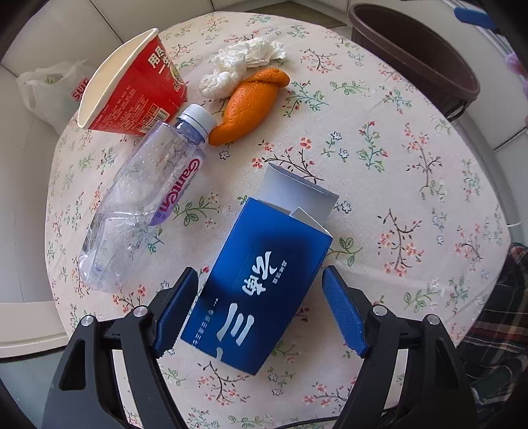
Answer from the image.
**Question:** Suppose two grippers wait at opposite side edges of the image. Which one, left or right, has the longer reach to the red cup located at [138, 87]?
A. right
B. left
**Answer:** A

**Question:** If this photo were rotated 90 degrees clockwise, would the bottle located at [162, 166] end up nearer the bottom or top?
A. bottom
B. top
**Answer:** B

